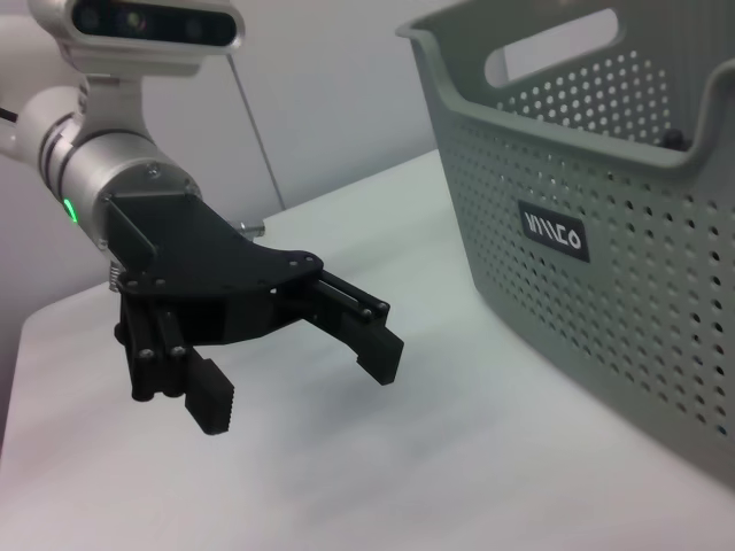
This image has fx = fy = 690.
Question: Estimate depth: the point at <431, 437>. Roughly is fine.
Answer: 40 cm.

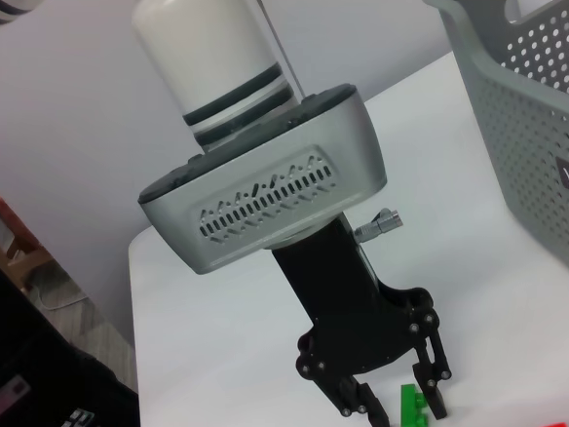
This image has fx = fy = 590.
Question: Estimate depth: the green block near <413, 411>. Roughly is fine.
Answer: 37 cm.

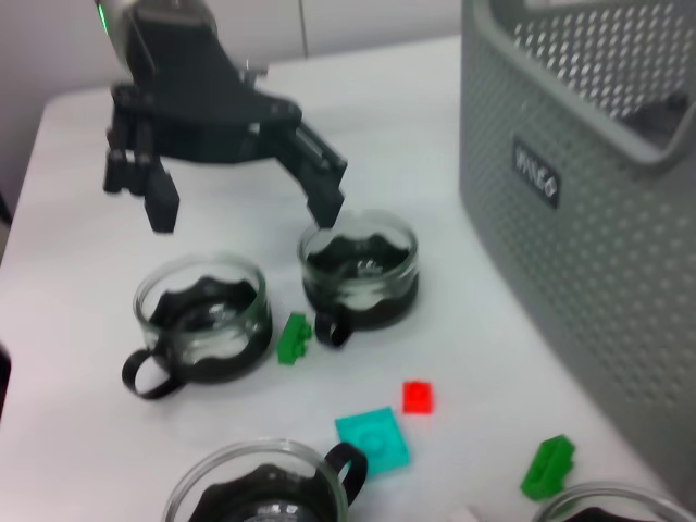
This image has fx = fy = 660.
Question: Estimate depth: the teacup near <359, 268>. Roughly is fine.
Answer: 45 cm.

